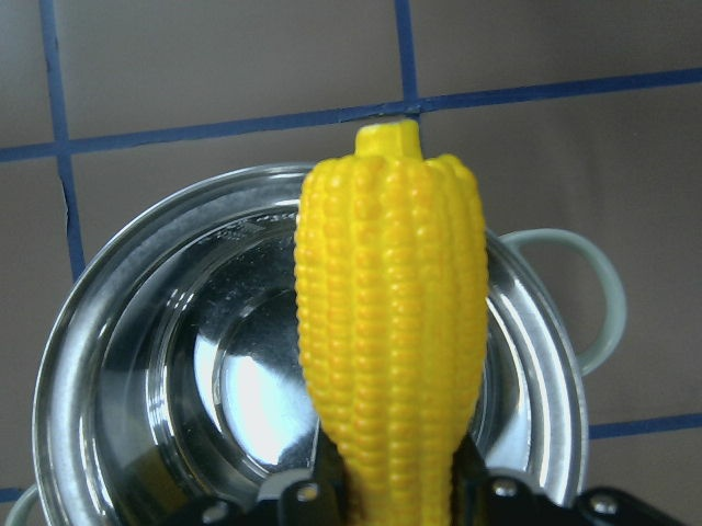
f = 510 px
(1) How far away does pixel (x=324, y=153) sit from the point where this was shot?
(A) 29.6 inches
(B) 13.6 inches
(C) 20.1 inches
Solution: B
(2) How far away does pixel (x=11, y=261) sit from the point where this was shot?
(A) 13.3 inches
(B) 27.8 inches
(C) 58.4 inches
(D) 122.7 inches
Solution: A
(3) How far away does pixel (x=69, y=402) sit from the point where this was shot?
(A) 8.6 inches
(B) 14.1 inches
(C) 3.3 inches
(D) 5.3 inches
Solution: A
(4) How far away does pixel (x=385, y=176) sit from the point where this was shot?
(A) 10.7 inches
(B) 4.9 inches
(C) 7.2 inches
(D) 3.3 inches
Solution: B
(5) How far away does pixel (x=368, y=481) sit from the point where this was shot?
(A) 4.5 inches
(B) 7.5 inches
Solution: A
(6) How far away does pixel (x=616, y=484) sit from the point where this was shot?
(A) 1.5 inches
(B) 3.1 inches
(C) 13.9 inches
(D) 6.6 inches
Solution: C
